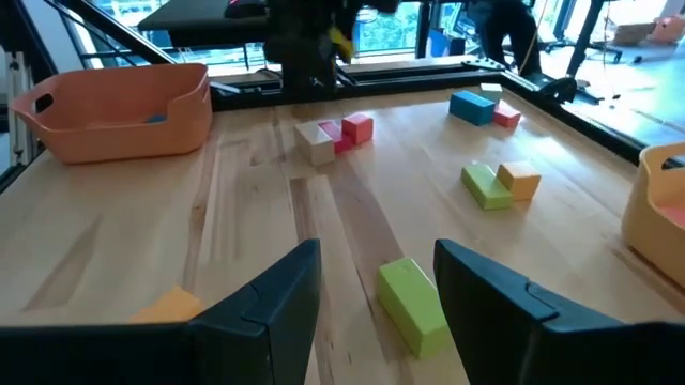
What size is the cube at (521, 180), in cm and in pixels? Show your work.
Physical size ≈ 4.3 cm
Edge pixels: (507, 162), (533, 195)
Size in the image = √((533 − 507)² + (195 − 162)²) = 42 px
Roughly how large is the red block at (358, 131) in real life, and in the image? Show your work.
Physical size ≈ 3.9 cm
Edge pixels: (358, 113), (358, 143)
Size in the image = 143 − 113 = 30 px
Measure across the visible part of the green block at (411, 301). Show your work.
Physical size ≈ 6.4 cm
Edge pixels: (387, 264), (440, 346)
Size in the image = √((440 − 387)² + (346 − 264)²) = 98 px
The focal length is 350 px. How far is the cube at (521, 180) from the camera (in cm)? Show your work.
Distance = focal length × physical size / size in the image = 350 × 4.3 / 42 = 35.8 cm
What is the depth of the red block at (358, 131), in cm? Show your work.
Distance = focal length × physical size / size in the image = 350 × 3.9 / 30 = 45.5 cm
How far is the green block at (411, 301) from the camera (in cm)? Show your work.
Distance = focal length × physical size / size in the image = 350 × 6.4 / 98 = 22.9 cm
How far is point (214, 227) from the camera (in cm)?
33.2
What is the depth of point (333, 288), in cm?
27.4
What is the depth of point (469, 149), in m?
0.45
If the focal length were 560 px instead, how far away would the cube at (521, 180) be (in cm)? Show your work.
Distance = focal length × physical size / size in the image = 560 × 4.3 / 42 = 57.3 cm
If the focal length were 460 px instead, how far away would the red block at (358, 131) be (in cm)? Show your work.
Distance = focal length × physical size / size in the image = 460 × 3.9 / 30 = 59.8 cm
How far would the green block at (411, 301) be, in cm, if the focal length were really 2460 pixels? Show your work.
Distance = focal length × physical size / size in the image = 2460 × 6.4 / 98 = 160.7 cm
